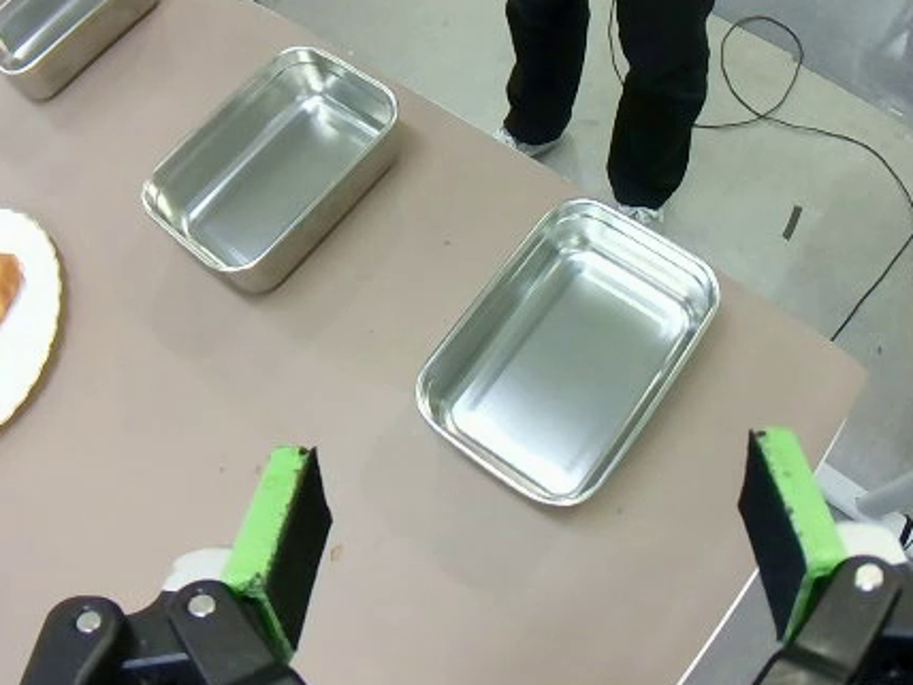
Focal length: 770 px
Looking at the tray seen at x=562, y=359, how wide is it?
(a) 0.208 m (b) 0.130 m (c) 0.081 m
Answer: (b) 0.130 m
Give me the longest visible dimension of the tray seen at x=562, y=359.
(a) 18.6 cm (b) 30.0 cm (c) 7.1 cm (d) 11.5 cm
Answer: (a) 18.6 cm
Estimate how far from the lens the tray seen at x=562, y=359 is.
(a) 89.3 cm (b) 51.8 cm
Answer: (b) 51.8 cm
